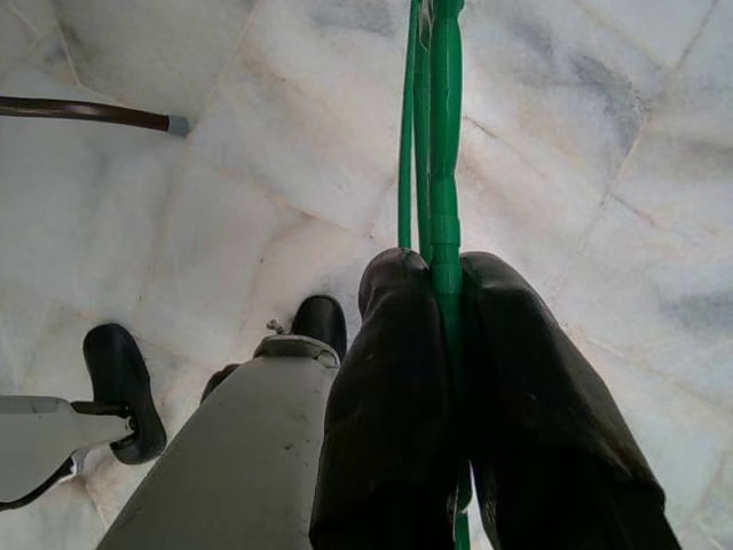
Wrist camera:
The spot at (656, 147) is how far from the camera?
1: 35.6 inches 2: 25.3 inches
2
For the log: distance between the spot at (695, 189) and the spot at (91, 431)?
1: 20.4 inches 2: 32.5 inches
2
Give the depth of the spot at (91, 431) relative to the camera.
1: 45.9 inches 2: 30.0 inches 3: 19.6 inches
3
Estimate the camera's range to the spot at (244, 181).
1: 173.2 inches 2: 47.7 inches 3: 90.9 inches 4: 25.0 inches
4
